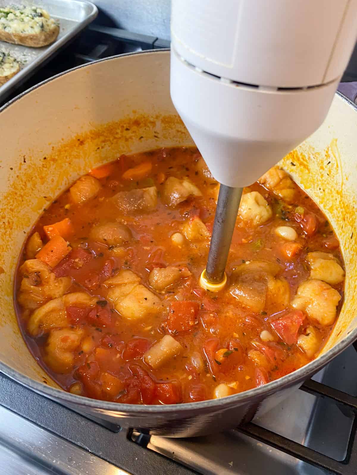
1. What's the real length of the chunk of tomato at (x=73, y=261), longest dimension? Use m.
0.03 m.
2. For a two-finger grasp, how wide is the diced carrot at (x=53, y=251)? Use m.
0.02 m.
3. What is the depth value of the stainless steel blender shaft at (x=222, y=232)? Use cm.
38 cm.
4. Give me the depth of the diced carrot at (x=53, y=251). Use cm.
48 cm.
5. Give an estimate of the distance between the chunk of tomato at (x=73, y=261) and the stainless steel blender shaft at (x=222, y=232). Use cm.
15 cm.
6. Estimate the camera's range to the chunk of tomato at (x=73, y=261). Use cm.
48 cm.
